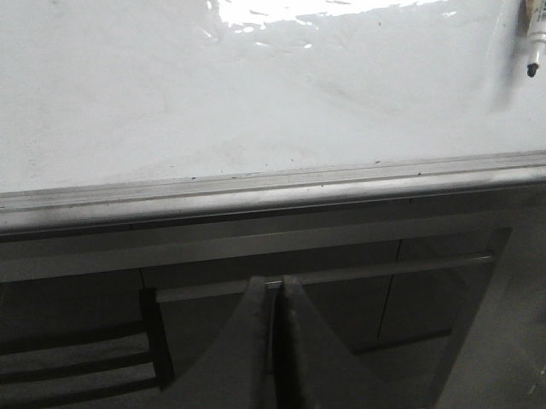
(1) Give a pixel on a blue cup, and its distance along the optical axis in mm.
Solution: Not visible
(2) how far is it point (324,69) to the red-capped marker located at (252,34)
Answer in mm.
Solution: Red-capped marker not found
